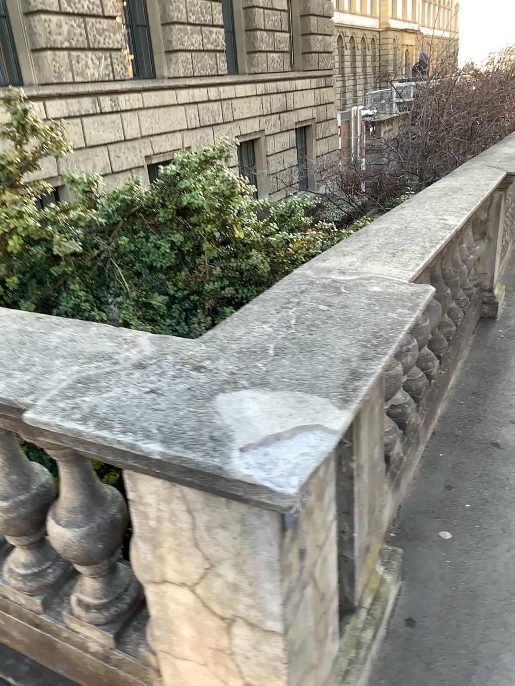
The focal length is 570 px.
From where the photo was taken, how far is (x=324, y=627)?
1.33 m

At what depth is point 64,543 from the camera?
1.46 metres

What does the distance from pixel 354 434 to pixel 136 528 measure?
0.60 m

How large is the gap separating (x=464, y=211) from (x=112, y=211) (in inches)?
64.5

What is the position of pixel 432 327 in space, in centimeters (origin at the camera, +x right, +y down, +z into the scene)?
(93, -5, 299)

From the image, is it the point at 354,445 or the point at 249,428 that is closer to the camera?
the point at 249,428

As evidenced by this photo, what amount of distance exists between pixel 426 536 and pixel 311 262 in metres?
1.16

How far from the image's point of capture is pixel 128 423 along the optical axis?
95 centimetres

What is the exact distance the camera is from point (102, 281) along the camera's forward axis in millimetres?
2812

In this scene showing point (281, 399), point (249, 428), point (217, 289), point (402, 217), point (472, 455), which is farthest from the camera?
point (217, 289)

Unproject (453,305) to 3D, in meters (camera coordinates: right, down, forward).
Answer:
(1.22, -0.19, 3.53)

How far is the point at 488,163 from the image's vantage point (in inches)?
147

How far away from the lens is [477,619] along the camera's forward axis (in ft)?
5.88

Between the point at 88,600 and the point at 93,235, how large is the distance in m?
1.72

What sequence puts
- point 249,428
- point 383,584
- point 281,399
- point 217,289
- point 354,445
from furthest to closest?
point 217,289, point 383,584, point 354,445, point 281,399, point 249,428

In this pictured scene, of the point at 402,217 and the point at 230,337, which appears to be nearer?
the point at 230,337

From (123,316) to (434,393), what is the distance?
155 centimetres

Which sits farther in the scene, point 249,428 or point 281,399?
point 281,399

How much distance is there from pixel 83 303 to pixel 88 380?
1730mm

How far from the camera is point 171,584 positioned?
48.3 inches

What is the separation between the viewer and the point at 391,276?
5.25 ft

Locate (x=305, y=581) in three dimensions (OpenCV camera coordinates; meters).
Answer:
(0.10, 0.52, 1.19)

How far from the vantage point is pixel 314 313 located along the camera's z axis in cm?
133
